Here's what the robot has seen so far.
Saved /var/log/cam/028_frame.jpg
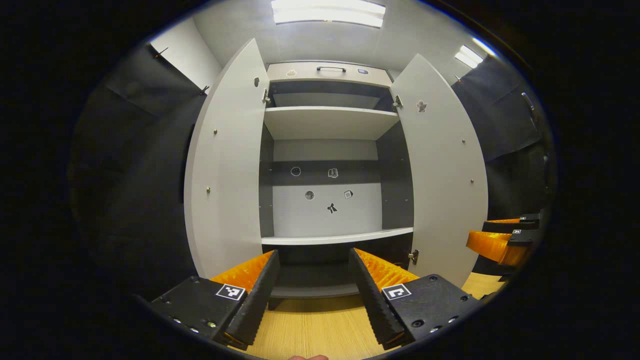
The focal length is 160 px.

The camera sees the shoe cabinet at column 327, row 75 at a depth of four hundred ten millimetres.
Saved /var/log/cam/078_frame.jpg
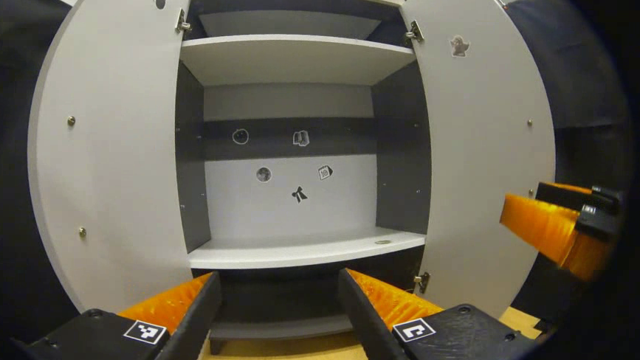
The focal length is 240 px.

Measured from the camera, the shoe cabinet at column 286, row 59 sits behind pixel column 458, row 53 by ninety-six millimetres.
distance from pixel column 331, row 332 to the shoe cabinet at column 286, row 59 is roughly five hundred sixty-five millimetres
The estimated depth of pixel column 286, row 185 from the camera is five hundred fifty-six millimetres.
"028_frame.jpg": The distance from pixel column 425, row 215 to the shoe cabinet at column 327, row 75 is five hundred fifty-two millimetres.
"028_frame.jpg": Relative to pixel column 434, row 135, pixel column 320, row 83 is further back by one hundred thirty-eight millimetres.
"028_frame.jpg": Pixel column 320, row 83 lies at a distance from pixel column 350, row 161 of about three hundred forty-nine millimetres.
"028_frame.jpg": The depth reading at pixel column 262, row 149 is four hundred thirty-two millimetres.
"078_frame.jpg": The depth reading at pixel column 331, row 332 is three hundred fifty-two millimetres.
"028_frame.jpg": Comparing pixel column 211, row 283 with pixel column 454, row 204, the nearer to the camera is pixel column 211, row 283.
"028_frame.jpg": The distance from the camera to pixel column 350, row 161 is six hundred seventeen millimetres.
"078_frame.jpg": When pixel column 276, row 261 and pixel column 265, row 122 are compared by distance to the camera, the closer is pixel column 276, row 261.
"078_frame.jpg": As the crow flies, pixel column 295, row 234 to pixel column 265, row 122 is three hundred eighteen millimetres.
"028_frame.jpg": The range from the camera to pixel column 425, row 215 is three hundred thirty-four millimetres.
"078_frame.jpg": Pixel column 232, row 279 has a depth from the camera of five hundred forty-nine millimetres.
